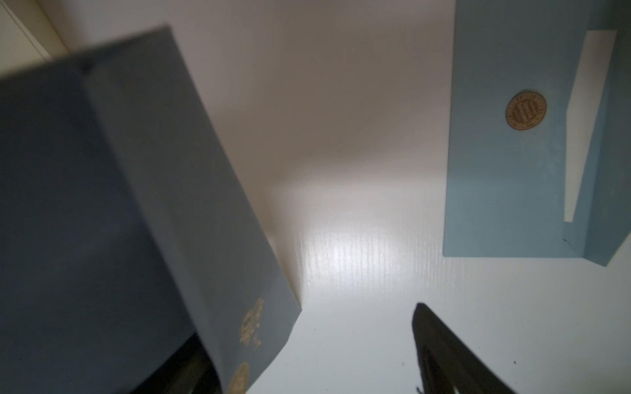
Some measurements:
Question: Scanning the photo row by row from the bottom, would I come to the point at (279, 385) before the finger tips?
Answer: Yep.

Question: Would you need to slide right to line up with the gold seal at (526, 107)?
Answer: Yep

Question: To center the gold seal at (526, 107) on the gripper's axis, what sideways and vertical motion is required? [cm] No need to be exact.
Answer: To line the gripper up with the gold seal at (526, 107) in its own frame, it should move 16 centimetres right and 7 centimetres up.

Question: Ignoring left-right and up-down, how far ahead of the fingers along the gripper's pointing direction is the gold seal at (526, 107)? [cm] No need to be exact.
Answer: Measured along the approach axis, the fingertips are short of the gold seal at (526, 107) by 12 centimetres.

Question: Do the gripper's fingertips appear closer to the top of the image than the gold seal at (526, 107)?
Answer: Nope.

